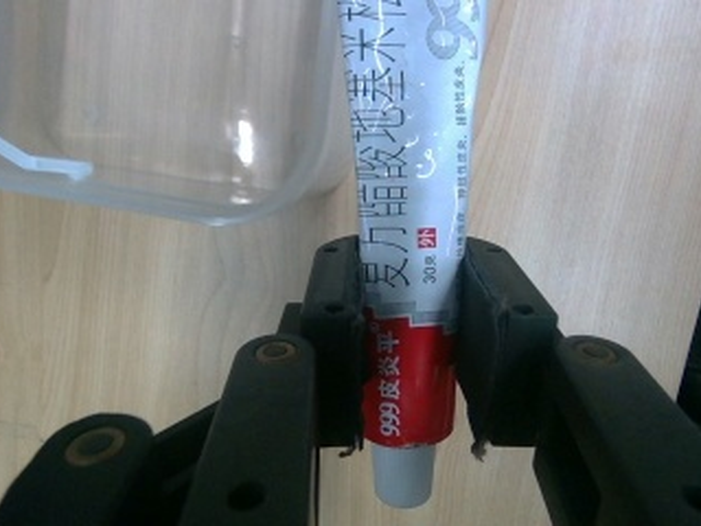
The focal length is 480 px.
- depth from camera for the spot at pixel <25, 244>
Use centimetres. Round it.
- 28 centimetres.
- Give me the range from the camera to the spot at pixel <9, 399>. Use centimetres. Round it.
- 30 centimetres.
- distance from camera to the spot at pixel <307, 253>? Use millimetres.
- 257 millimetres.
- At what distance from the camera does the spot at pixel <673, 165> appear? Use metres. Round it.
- 0.22 metres.
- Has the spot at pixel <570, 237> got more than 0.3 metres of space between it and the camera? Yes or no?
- No.
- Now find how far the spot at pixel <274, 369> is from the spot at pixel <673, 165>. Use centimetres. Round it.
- 23 centimetres.
